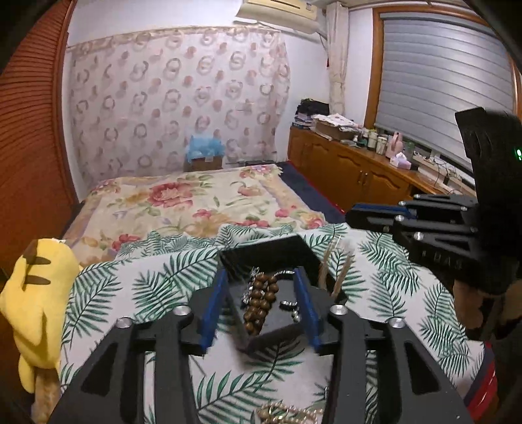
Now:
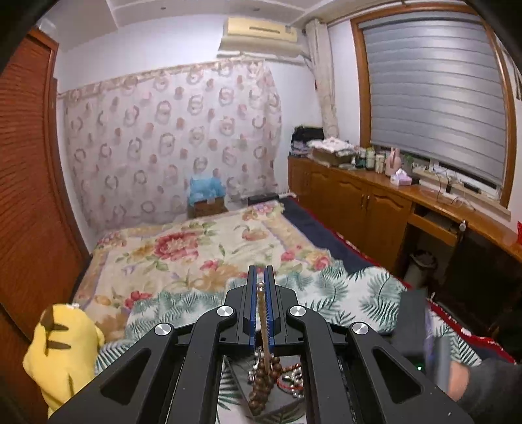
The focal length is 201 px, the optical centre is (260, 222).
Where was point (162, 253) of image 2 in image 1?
[155, 200]
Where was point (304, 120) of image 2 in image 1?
[311, 94]
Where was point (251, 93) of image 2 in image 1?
[262, 61]
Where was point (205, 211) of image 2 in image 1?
[202, 169]
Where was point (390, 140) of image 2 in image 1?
[395, 126]
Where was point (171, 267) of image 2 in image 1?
[163, 213]
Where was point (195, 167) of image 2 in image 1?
[197, 125]
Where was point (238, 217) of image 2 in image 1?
[236, 173]
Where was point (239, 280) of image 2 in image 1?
[233, 226]
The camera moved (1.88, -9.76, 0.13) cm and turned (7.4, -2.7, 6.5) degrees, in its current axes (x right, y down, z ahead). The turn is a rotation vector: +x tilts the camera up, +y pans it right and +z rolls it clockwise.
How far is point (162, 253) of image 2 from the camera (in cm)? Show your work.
Match in image 1: (155, 200)
Lens distortion: too large to triangulate
Estimated depth ≈ 101.2 cm
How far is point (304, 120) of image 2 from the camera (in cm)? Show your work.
Match in image 1: (311, 94)
Lens distortion: too large to triangulate
Estimated depth ≈ 210.8 cm
